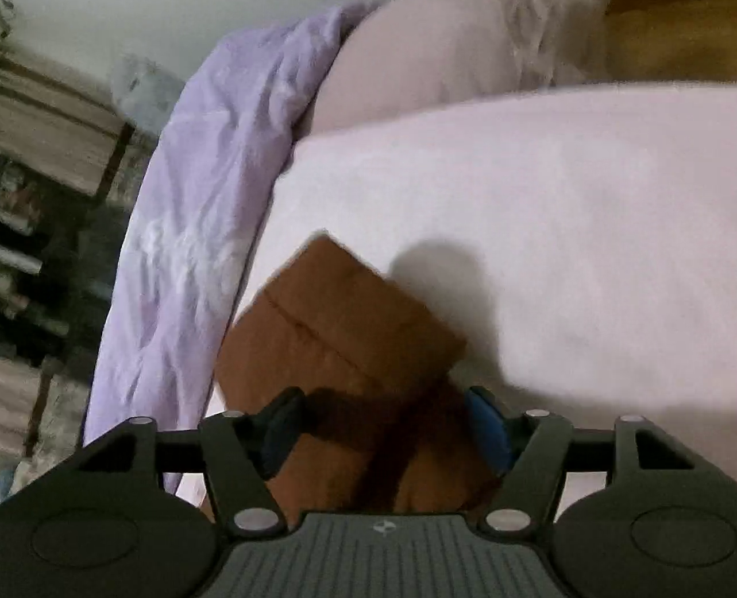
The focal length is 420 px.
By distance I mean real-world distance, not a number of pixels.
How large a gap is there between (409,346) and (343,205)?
0.567 feet

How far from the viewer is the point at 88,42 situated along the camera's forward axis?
157.9cm

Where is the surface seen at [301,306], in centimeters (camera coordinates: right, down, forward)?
(-2.5, 0.3, 16.2)

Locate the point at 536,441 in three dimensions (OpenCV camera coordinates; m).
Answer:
(0.034, 0.029, 0.080)

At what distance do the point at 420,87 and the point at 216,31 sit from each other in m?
1.539

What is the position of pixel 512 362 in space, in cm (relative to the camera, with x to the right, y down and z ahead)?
(5.3, 2.3, 15.0)

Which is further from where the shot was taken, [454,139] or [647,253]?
[454,139]

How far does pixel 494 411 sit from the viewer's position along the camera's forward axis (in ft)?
0.354

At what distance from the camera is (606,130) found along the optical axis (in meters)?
0.140

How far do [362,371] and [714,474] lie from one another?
0.108m

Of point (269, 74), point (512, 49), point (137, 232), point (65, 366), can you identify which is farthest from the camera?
point (65, 366)

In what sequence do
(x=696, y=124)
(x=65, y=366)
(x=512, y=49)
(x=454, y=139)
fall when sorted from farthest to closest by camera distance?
(x=65, y=366), (x=512, y=49), (x=454, y=139), (x=696, y=124)

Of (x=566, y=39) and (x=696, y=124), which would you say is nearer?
(x=696, y=124)

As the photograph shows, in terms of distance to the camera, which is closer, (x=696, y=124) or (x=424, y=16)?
(x=696, y=124)

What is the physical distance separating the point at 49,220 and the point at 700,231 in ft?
10.860

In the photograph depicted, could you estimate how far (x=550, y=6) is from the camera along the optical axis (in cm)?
27.1

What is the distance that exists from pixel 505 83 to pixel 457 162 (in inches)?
4.38

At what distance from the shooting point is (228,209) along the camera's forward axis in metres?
0.421

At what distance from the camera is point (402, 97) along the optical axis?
0.976 feet

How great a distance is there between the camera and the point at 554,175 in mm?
157

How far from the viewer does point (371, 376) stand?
138mm

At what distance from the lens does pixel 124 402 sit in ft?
1.472

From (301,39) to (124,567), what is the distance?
54.6 centimetres
